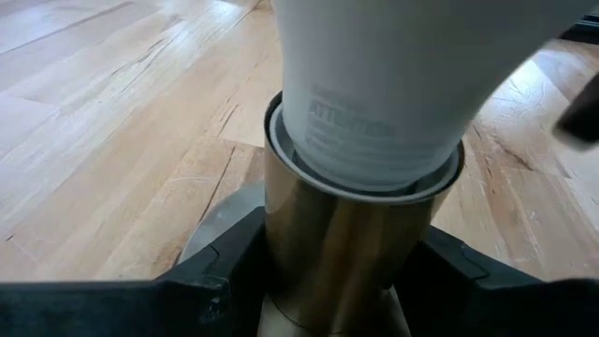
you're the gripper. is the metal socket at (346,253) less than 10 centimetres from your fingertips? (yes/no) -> Yes
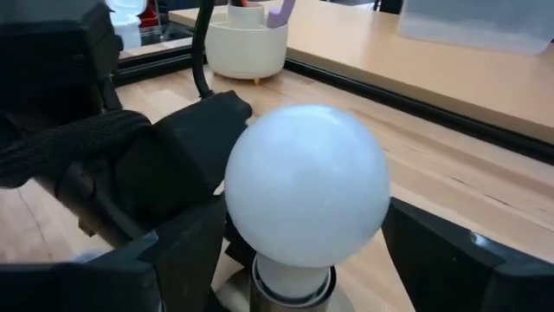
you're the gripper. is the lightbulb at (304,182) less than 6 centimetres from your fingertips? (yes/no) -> Yes
